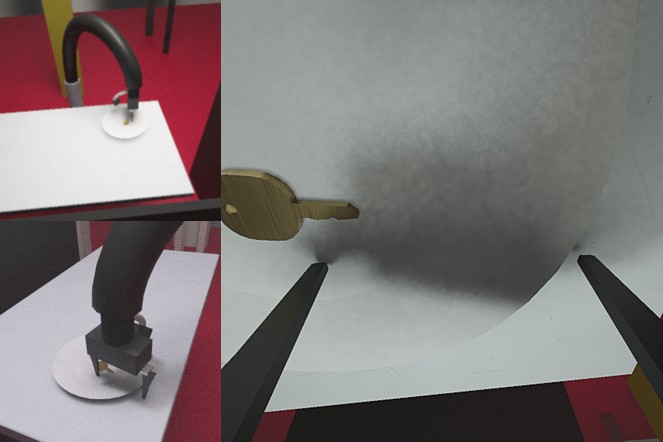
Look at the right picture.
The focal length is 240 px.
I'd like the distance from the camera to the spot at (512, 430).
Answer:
0.403 metres
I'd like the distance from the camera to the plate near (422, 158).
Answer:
0.072 metres
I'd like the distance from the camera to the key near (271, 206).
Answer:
0.077 metres
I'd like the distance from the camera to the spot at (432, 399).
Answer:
0.466 metres
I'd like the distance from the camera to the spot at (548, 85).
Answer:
0.053 metres
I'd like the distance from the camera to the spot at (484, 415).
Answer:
0.427 metres
